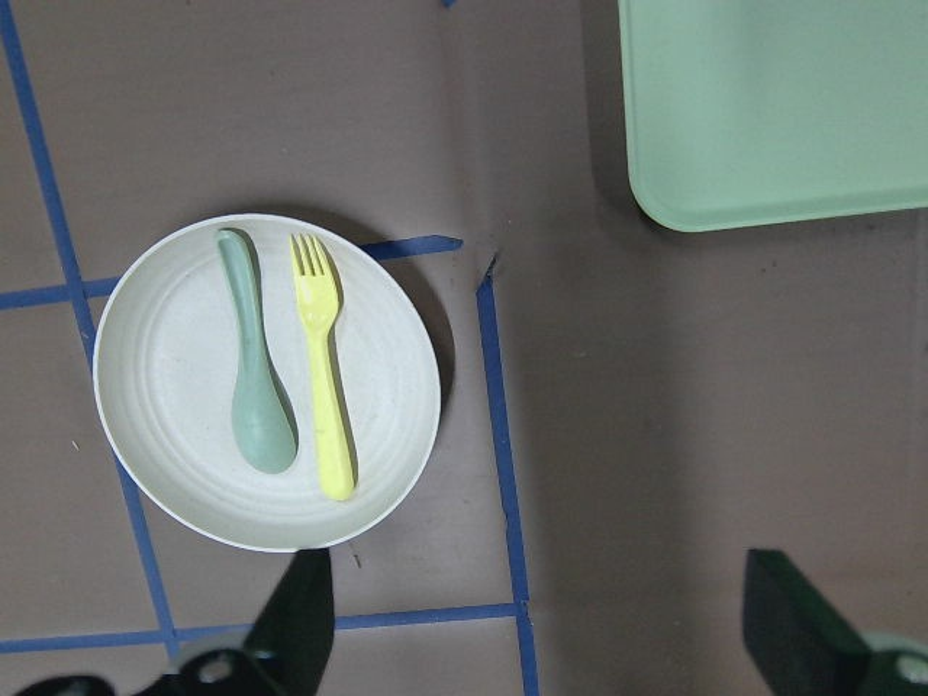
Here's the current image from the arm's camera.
Question: I'm about to grab the plate at [166, 354]. How wide is it, in mm? Roughly is fine.
Answer: Best guess: 197 mm.

